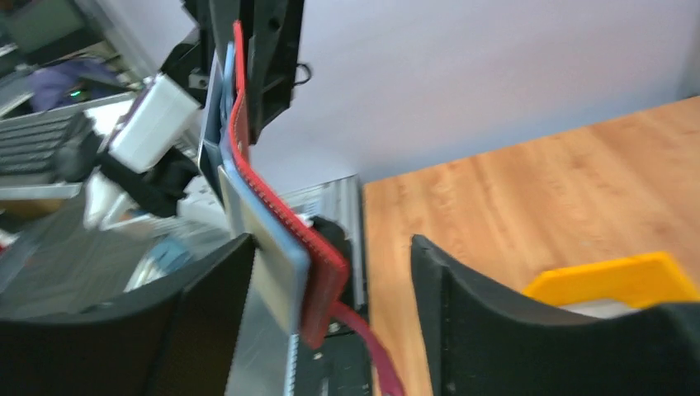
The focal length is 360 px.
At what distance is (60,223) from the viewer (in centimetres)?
314.4

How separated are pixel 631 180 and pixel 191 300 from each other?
752 mm

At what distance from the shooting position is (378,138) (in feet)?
2.646

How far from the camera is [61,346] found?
4.9 cm

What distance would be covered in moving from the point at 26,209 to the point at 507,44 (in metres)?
4.203

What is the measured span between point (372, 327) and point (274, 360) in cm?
17.4

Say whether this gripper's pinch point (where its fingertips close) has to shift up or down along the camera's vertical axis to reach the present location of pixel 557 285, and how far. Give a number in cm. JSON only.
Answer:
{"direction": "down", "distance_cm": 10.0}

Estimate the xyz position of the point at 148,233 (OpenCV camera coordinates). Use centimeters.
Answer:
(-57.7, 10.8, 102.6)

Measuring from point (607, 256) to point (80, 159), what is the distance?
2.649 feet

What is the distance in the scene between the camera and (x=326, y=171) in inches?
34.17

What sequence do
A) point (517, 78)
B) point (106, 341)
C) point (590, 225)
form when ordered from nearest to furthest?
point (106, 341), point (590, 225), point (517, 78)

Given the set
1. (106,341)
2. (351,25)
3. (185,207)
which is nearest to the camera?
(106,341)

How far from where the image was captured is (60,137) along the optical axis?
58.3 centimetres

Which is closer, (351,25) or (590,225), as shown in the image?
(590,225)

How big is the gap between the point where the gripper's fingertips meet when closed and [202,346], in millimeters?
67

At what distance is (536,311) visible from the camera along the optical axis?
0.230 ft

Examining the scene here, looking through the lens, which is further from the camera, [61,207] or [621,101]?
[61,207]

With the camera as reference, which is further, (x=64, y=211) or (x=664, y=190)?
(x=64, y=211)

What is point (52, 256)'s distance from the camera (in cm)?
277.3

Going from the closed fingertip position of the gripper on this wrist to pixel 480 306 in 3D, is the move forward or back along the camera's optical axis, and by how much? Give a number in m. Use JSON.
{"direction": "back", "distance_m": 0.074}

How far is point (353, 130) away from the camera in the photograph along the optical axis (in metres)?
0.793

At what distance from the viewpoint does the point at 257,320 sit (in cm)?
65.9

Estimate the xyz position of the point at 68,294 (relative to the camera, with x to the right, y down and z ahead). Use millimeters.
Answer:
(-1823, 650, 2305)

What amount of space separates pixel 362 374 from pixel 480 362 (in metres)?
0.505

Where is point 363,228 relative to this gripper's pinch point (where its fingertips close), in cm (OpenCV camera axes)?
(4.1, 4.8, 59.9)

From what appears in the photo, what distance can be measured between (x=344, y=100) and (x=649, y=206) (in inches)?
22.33

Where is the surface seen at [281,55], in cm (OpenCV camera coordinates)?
(-4.7, -10.1, 25.5)
